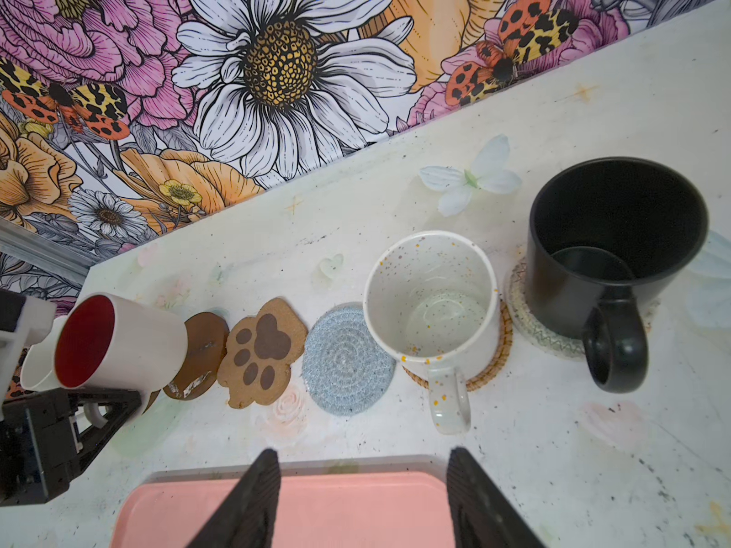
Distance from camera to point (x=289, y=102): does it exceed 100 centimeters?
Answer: no
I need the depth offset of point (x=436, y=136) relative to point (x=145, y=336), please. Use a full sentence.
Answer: Relative to point (x=145, y=336), point (x=436, y=136) is further back by 11.3 centimeters.
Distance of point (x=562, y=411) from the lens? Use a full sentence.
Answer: The range from the camera to point (x=562, y=411) is 22.8 centimeters.
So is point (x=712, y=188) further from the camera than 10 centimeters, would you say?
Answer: yes
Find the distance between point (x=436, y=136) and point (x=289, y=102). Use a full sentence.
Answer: A string stretched from point (x=436, y=136) to point (x=289, y=102) would measure 20.1 centimeters.
